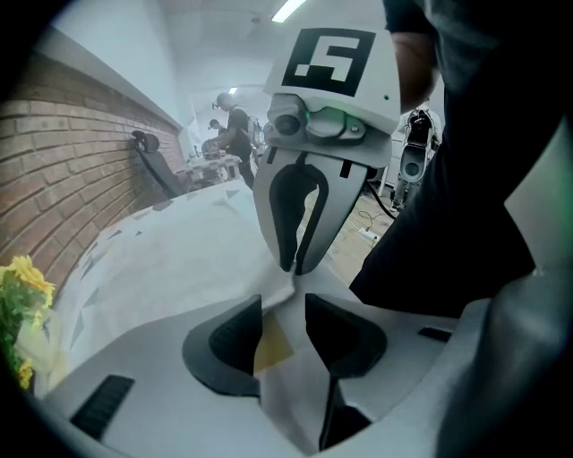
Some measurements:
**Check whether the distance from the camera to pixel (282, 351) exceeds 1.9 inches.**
yep

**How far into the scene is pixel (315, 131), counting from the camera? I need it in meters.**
It's roughly 0.096 meters from the lens.

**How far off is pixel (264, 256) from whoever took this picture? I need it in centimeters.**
I'd estimate 17.2 centimeters.

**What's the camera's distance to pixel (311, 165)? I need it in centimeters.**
11.2 centimeters, roughly.

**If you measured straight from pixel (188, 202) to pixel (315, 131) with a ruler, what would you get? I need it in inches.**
It comes to 15.6 inches.

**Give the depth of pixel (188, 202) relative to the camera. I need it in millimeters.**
Maybe 347 millimeters.

